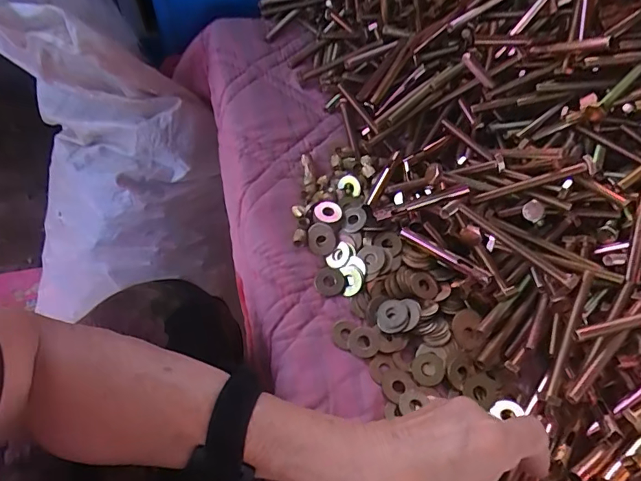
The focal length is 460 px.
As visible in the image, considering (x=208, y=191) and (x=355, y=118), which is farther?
(x=208, y=191)

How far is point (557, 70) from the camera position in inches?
17.60

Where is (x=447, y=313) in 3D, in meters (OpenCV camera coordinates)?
(0.103, 0.060, 0.372)

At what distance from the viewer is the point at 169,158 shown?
631 mm

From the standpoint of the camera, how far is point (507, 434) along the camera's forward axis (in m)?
0.254

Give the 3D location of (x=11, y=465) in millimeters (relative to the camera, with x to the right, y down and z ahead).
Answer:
(-207, 151, 307)

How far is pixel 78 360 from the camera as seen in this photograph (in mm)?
258

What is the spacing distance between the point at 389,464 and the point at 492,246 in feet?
0.703

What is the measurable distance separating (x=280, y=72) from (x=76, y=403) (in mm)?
399

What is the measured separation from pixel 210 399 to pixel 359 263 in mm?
175

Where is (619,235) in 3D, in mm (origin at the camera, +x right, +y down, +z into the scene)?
(254, -4, 387)

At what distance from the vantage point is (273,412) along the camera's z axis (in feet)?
0.836

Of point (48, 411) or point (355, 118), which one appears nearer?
point (48, 411)

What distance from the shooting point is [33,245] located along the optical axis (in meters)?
1.070

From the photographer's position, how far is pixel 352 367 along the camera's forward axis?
0.347 metres

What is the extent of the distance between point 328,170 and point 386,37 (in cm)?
17.0

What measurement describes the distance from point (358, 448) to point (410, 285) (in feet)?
0.528

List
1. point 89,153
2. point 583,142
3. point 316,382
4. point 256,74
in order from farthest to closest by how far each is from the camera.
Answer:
point 89,153, point 256,74, point 583,142, point 316,382

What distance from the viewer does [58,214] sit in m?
0.692

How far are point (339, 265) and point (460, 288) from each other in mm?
102

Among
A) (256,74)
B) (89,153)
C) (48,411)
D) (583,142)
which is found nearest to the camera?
(48,411)

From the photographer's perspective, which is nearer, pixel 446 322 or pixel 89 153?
pixel 446 322

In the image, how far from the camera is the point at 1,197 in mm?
1142
